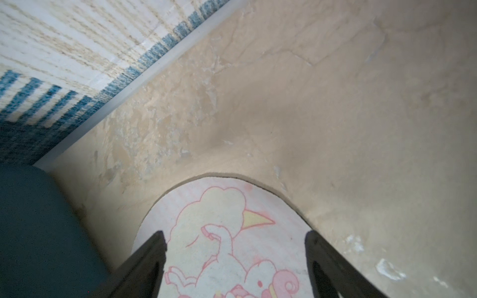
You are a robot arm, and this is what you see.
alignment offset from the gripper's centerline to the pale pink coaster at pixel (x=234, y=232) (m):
0.002 to the left and 0.032 down
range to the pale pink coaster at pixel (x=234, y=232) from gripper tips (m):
0.046
